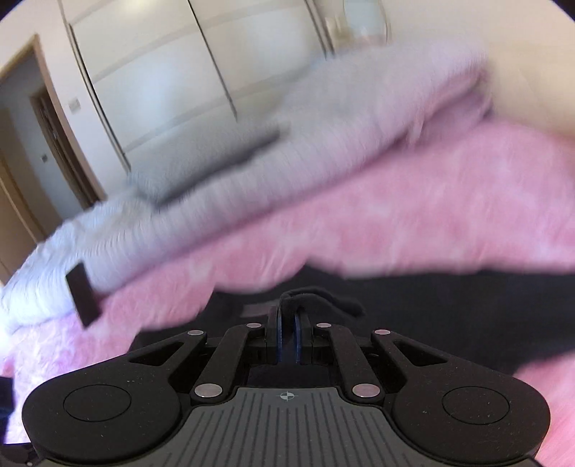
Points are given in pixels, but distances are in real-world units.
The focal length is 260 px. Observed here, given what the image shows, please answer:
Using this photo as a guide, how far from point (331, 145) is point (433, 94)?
12.51 inches

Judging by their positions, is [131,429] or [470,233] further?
[470,233]

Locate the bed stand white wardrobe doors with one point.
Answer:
(179, 72)

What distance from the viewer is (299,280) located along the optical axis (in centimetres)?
38.9

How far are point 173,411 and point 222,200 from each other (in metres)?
0.53

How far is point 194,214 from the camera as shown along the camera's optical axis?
0.55 metres

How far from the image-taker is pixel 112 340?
1.469 feet

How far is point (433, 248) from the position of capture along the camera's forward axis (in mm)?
329

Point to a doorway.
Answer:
(32, 143)

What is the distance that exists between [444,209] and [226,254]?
1.360ft

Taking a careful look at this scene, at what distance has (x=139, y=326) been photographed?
450 millimetres

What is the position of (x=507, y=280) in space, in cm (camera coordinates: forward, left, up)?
(23.6, -27.1, -3.8)

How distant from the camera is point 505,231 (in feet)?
0.94

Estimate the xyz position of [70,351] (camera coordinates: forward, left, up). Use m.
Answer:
(0.472, 0.523, -0.254)

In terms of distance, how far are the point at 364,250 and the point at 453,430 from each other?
1.199 feet

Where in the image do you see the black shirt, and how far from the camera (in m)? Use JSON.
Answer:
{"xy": [449, 309], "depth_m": 0.252}

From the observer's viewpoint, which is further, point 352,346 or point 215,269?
point 215,269

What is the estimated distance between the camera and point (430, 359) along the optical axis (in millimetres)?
69

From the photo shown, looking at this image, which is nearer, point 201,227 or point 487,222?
point 487,222

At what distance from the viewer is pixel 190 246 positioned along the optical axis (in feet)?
1.92
